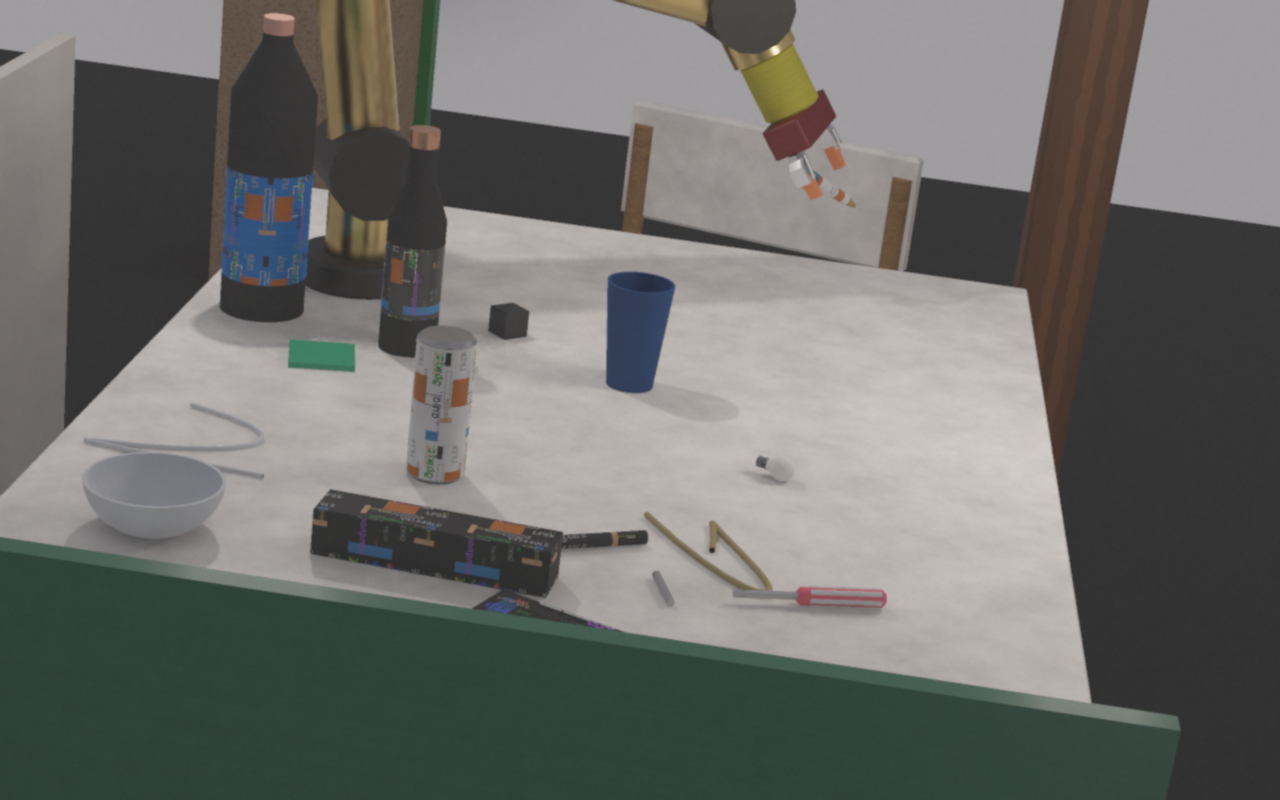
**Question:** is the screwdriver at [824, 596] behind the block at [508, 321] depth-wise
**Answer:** No.

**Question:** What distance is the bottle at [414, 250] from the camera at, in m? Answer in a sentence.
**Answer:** That's 2.33m.

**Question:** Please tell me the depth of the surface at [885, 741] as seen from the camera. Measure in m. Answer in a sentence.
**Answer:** I'd say 1.52m.

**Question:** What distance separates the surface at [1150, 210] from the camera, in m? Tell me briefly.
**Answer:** Close to 6.46m.

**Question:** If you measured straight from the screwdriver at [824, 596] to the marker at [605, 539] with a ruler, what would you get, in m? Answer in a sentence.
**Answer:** They're about 0.20m apart.

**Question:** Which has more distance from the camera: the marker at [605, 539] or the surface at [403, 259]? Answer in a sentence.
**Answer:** That's the surface at [403, 259].

